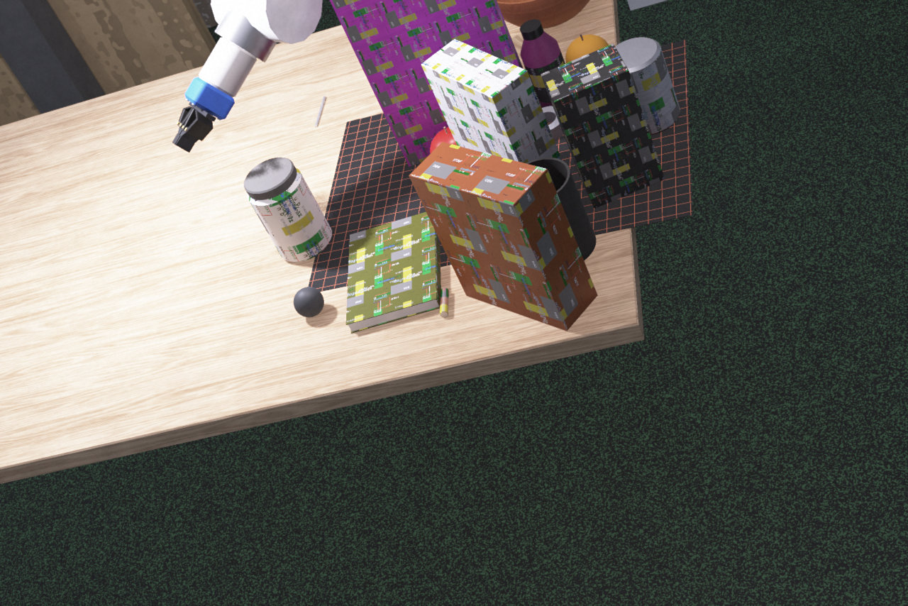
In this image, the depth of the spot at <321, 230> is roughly 6.5 ft.
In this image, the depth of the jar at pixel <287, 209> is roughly 6.4 ft.
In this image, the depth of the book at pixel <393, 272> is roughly 6.2 ft.
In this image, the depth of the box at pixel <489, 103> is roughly 5.8 ft.
